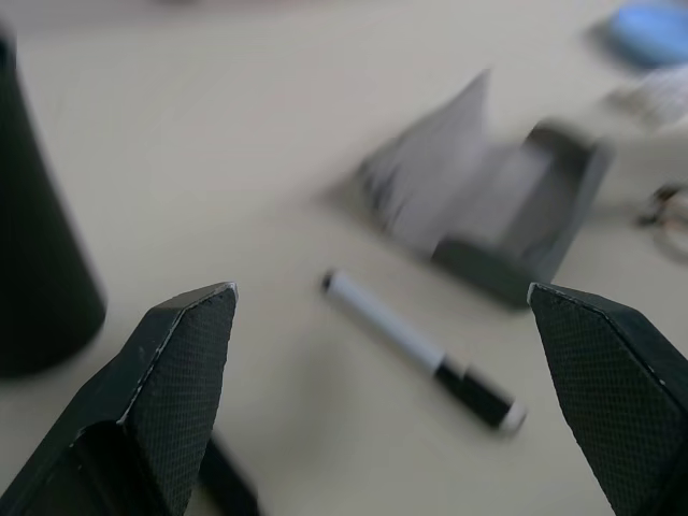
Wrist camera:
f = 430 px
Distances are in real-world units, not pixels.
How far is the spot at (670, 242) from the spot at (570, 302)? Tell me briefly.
~24.1 centimeters
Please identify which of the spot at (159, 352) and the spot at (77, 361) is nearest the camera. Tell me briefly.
Closer: the spot at (159, 352)
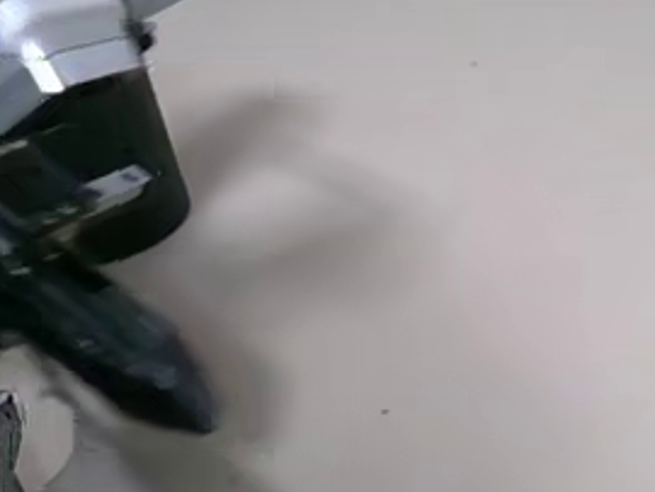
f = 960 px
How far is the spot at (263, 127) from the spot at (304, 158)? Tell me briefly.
~5.3 centimeters
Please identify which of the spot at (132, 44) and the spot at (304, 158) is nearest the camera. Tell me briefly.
Closer: the spot at (132, 44)
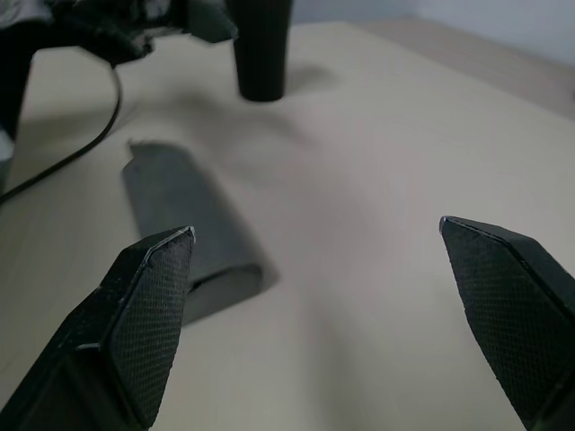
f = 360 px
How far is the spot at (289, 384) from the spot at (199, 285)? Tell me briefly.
~6.9 centimeters
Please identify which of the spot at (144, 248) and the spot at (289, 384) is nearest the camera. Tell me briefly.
Closer: the spot at (144, 248)
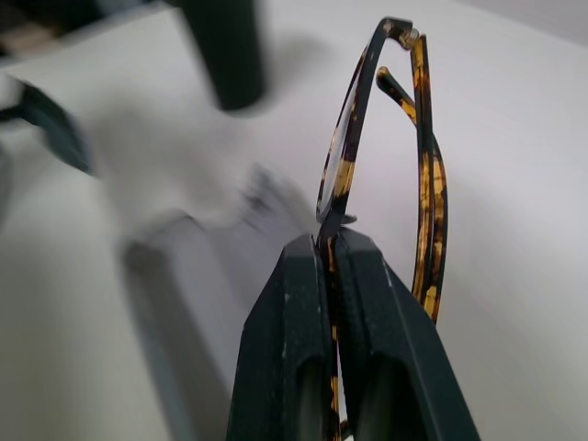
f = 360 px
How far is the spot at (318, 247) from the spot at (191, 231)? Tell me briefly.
~19.7 centimeters
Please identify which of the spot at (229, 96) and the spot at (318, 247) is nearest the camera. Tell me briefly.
Closer: the spot at (318, 247)
